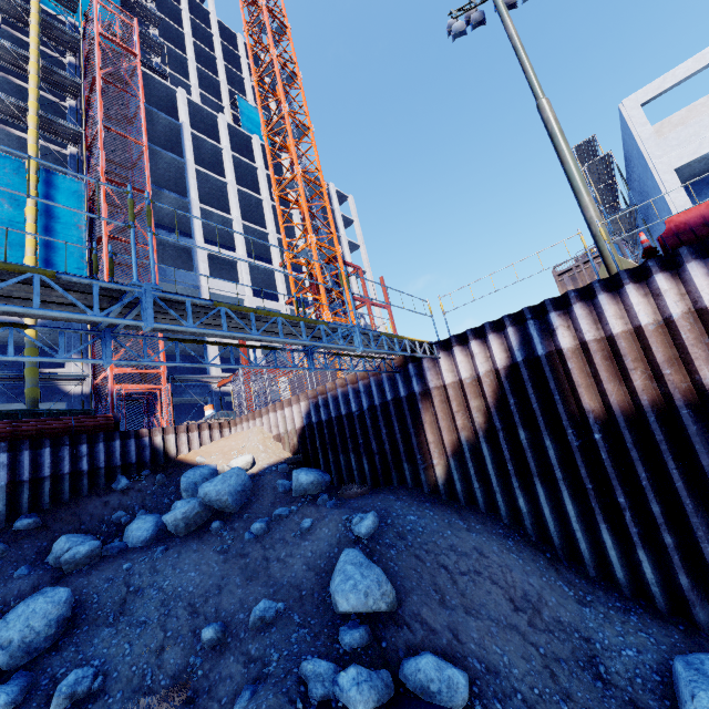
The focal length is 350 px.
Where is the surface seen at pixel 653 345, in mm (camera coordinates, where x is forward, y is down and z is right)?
(7156, -190, 6027)

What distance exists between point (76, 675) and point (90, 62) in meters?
34.3

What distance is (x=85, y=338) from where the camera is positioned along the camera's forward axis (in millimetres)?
20453

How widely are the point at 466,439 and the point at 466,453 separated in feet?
1.23

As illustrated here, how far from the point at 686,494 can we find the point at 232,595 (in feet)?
30.7

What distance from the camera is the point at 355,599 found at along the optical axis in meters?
6.07

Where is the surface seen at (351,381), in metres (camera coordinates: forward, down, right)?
(12.20, 0.93, -0.10)

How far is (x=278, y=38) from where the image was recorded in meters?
26.5

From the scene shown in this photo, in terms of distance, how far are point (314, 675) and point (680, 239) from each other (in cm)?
1052

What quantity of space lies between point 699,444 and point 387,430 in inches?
280

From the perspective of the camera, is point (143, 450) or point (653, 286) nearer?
point (653, 286)

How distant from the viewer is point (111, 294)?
436 centimetres

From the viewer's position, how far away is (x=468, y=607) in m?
6.87

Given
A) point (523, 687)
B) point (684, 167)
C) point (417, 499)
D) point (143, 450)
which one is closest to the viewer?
point (523, 687)

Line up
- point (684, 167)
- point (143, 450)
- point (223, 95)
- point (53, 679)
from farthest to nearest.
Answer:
point (223, 95)
point (684, 167)
point (143, 450)
point (53, 679)

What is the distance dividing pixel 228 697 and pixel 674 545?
27.7 ft

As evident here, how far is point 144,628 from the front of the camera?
7250 millimetres

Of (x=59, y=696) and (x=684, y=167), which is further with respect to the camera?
(x=684, y=167)

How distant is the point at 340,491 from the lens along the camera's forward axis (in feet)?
36.0

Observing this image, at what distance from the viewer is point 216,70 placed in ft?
151

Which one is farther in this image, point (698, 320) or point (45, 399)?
point (45, 399)

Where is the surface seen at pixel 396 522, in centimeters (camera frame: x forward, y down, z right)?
(894, 423, 105)

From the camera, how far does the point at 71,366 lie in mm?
19516
